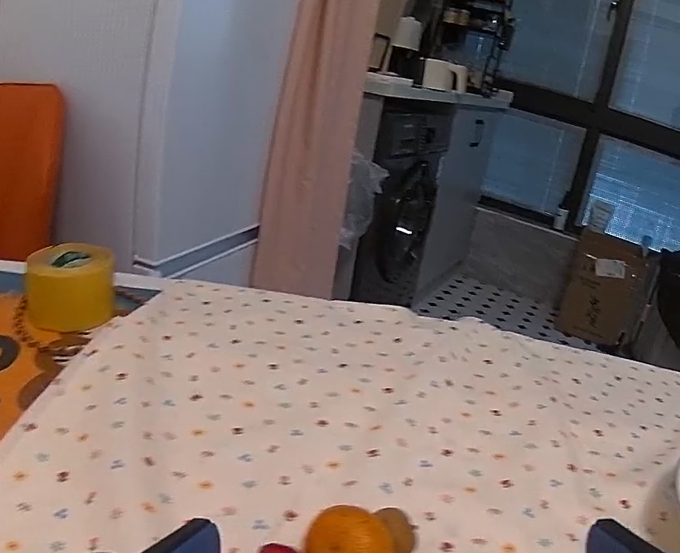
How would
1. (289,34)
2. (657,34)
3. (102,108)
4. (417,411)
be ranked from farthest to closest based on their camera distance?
(657,34) > (289,34) > (102,108) > (417,411)

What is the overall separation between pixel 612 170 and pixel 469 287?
2.977 feet

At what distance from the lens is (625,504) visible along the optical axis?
0.341 metres

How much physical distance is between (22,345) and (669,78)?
2809mm

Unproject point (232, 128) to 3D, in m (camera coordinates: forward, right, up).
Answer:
(1.089, -0.203, 0.281)

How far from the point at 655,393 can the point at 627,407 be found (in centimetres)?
6.2

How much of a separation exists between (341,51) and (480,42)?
1732 millimetres

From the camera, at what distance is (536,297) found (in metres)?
2.785

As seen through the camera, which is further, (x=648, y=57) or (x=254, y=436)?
(x=648, y=57)

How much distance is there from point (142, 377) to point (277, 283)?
3.090 ft

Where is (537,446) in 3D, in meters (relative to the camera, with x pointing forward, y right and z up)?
(0.384, 0.136, -0.116)

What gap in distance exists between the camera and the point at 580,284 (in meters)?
2.424

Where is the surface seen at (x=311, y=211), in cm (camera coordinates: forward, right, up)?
(133.5, -6.4, 14.7)

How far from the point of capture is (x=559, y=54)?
2624 millimetres

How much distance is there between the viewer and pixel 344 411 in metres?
0.402

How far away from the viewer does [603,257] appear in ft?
7.807

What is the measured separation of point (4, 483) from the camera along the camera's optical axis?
0.278 m

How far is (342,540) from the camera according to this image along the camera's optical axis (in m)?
0.248

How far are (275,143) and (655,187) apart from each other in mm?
2095

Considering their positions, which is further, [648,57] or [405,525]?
[648,57]

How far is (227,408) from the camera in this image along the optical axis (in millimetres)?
386

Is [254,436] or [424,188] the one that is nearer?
[254,436]

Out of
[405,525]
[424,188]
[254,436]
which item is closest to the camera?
[405,525]
